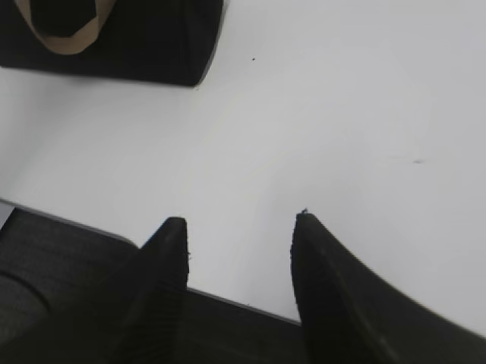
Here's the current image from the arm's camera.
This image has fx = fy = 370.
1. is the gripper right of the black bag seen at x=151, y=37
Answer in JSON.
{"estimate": true}
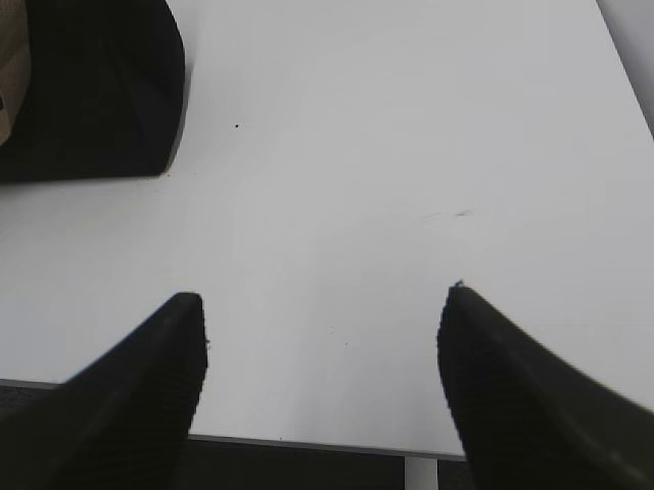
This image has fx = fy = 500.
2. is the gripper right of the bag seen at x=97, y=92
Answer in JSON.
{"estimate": true}
